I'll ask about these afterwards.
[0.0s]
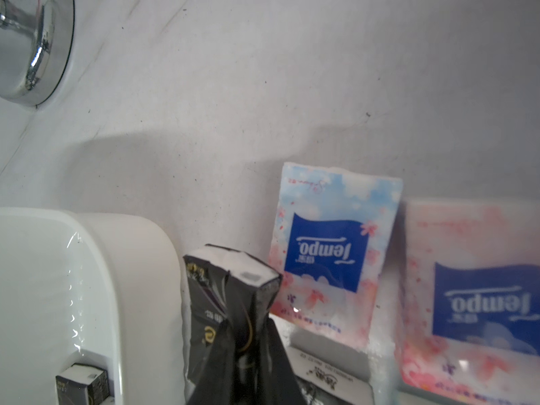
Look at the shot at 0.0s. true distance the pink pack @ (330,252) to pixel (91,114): 225 mm
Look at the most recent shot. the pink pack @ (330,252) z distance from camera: 102 mm
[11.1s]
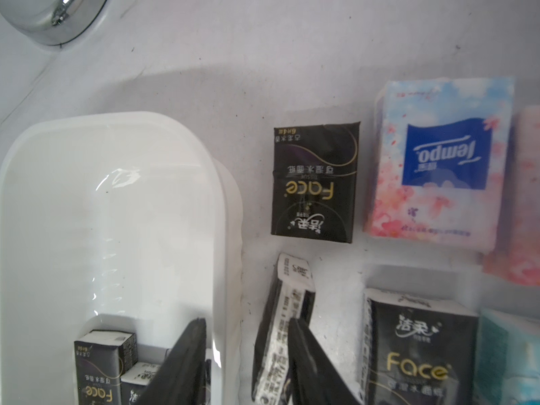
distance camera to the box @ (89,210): 187 mm
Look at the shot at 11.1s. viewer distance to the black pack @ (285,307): 118 mm
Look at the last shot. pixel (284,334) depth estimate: 115 mm
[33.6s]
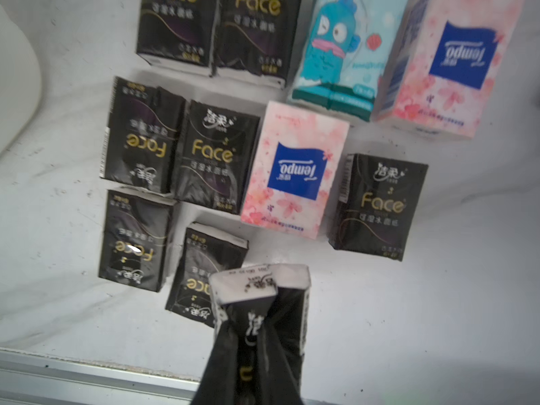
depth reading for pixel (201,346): 191 mm
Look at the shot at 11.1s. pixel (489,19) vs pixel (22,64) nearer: Pixel (489,19)
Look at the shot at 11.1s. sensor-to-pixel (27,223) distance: 144 mm
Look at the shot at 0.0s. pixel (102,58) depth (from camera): 180 mm
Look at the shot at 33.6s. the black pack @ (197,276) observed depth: 155 mm
